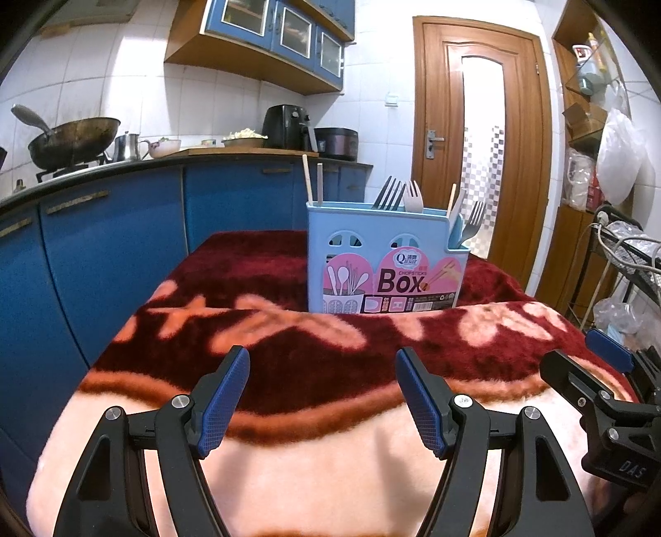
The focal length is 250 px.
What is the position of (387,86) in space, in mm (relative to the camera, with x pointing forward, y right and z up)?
(1220, 392, 1226)

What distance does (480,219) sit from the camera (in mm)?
276

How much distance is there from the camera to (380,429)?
141 mm

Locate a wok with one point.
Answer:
(74, 140)

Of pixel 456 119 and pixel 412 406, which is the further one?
pixel 456 119

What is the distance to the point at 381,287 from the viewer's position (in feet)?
0.860

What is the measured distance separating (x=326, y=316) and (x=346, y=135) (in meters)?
1.353

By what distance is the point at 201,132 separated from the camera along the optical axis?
3.164 ft

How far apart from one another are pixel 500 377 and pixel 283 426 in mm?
181

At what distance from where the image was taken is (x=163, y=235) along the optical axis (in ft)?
1.754

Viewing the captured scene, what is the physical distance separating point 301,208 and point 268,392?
94.2 centimetres

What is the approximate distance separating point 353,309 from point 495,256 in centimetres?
144.7

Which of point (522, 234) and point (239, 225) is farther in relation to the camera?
point (522, 234)

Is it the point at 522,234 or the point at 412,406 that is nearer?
the point at 412,406

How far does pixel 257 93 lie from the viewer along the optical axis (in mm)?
1142

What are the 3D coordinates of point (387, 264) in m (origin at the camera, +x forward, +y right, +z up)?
(0.251, 0.063, 0.018)

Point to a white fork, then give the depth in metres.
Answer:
(413, 197), 0.286 metres

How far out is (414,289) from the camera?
0.267 m

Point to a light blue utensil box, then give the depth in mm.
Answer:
(386, 260), 249 mm

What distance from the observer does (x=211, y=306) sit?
0.950ft
